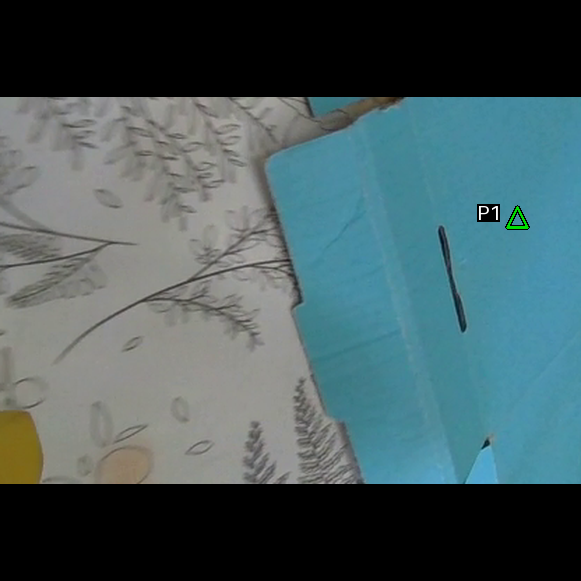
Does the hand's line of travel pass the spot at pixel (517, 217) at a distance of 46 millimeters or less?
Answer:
no
